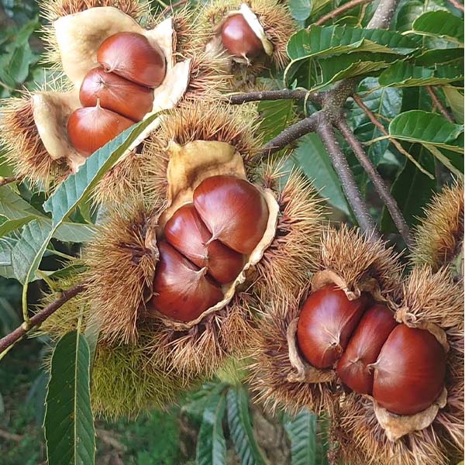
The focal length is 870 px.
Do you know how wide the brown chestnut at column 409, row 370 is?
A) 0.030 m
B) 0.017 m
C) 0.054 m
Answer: A
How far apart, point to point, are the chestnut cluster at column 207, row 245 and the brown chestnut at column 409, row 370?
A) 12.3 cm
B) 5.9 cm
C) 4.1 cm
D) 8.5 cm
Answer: D
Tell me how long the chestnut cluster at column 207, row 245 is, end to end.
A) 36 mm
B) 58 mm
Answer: B
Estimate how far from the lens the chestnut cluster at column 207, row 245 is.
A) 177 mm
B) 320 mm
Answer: B
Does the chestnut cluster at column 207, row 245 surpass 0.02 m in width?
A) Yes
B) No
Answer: A
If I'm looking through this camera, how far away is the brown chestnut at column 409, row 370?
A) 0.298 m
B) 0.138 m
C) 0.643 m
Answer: A
